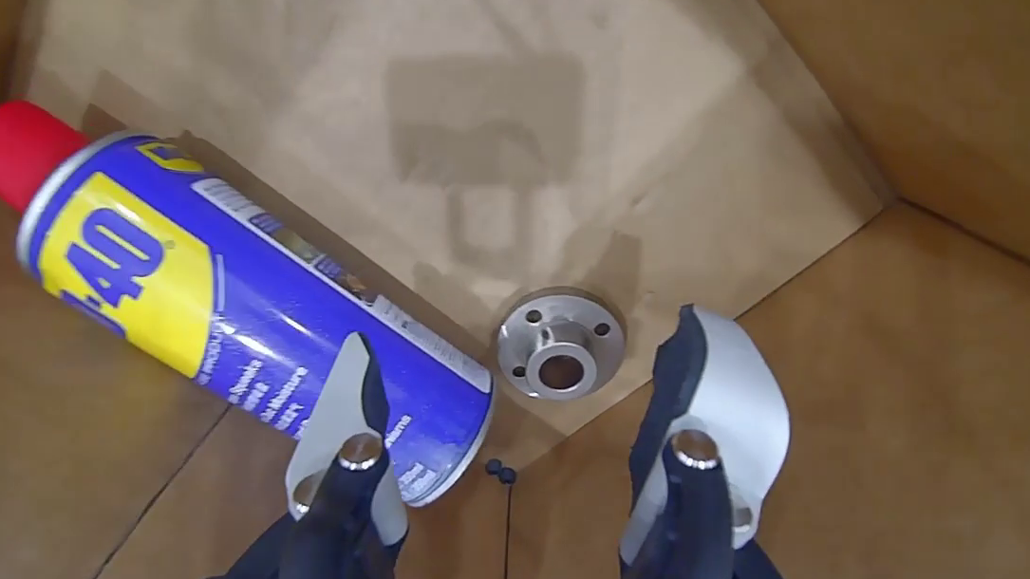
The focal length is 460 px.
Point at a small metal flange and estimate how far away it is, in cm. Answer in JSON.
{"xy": [561, 352], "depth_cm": 18.6}
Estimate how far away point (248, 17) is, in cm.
14.0
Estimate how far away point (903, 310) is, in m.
0.136
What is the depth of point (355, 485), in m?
0.080
